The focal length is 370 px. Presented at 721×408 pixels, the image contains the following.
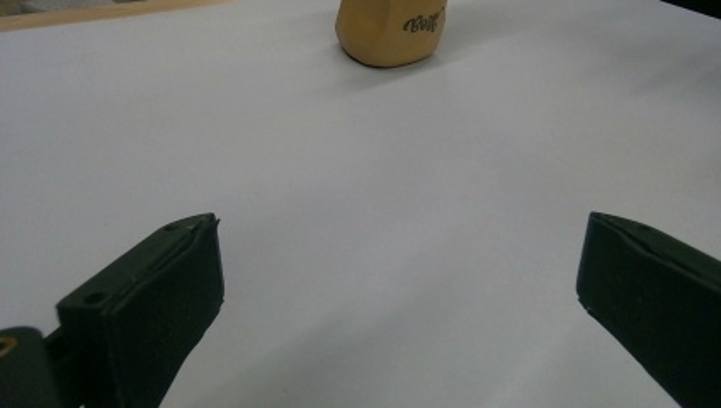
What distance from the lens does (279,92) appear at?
9.75 inches

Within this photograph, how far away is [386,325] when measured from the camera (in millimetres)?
140

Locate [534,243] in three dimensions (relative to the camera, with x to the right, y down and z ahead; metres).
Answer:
(0.082, 0.019, 0.174)

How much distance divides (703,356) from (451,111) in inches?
8.18

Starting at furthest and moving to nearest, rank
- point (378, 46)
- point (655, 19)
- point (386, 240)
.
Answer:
point (655, 19) > point (378, 46) > point (386, 240)

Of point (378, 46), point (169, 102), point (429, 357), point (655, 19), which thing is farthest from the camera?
point (655, 19)

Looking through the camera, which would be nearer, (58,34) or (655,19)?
(58,34)

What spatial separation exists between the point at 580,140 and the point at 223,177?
22.0cm

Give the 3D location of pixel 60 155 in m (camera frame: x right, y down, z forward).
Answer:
(-0.155, -0.025, 0.189)

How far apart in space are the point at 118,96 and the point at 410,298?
0.714 ft

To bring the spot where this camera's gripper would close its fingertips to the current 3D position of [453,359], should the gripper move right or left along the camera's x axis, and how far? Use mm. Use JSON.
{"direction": "right", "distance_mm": 24}

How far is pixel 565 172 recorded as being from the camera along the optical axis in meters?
0.21

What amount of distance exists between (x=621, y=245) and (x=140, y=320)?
0.09m

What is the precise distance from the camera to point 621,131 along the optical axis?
25.1 cm

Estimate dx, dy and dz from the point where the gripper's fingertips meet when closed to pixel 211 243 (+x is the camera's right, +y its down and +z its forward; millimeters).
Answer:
(-43, 1, -32)

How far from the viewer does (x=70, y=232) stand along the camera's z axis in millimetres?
157

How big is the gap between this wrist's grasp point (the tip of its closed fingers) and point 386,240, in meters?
0.06

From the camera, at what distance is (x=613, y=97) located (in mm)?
284

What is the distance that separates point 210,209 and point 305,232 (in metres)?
0.05

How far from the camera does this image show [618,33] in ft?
1.26

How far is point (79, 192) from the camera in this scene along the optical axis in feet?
0.56

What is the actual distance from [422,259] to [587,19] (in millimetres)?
405

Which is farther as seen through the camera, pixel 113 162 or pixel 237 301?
pixel 113 162

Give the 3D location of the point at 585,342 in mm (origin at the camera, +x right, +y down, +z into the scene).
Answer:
(87, 53, 142)

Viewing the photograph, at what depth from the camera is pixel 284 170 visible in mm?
195

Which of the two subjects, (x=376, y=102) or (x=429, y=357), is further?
(x=376, y=102)

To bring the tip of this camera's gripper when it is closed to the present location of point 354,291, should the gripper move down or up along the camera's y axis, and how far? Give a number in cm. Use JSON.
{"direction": "down", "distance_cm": 2.8}
